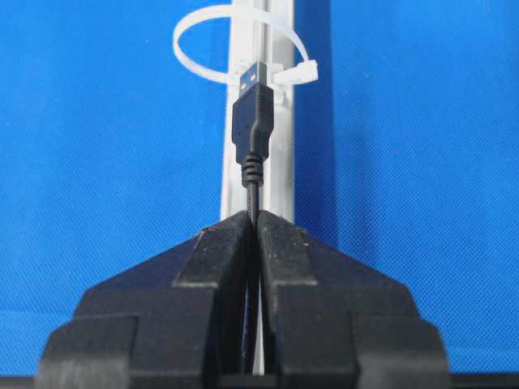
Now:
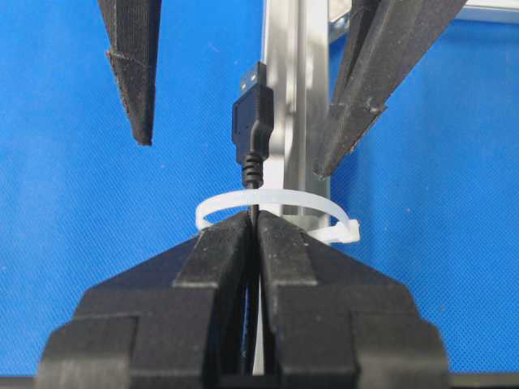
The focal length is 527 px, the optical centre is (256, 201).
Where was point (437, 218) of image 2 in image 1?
[392, 82]
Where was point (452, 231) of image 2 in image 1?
[406, 93]
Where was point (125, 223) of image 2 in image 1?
[114, 86]
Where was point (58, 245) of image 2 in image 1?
[55, 105]
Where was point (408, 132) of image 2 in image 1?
[368, 12]
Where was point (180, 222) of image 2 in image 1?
[163, 86]
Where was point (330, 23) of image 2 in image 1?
out of view
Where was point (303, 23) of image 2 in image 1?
out of view
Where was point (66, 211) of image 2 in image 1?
[61, 77]
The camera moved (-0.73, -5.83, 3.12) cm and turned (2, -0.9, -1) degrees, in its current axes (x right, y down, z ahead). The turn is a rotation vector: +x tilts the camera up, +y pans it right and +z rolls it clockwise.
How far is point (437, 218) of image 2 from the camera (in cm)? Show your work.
Same point in image 1: (392, 82)
Lens distortion: small
With the camera's turn undone = (392, 82) rotated by (-2, 0.9, 1) degrees = (402, 103)
Disparity in y = 103 − 218 = -115 px
Pixels from centre = 103 − 201 = -98 px
Depth = (focal length × move down − pixels from centre × move ahead) / disparity = (527 × (-5.83) − (-98) × 3.12) / (-115) = (-3072.41 − (-305.76)) / (-115) = -2766.65 / (-115) = 24.1 cm
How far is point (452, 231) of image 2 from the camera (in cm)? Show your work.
Same point in image 1: (406, 93)
Lens distortion: small
With the camera's turn undone = (406, 93) rotated by (-2, 0.9, 1) degrees = (416, 114)
Disparity in y = 114 − 231 = -117 px
Pixels from centre = 114 − 201 = -87 px
Depth = (focal length × move down − pixels from centre × move ahead) / disparity = (527 × (-5.83) − (-87) × 3.12) / (-117) = (-3072.41 − (-271.44)) / (-117) = -2800.97 / (-117) = 23.9 cm
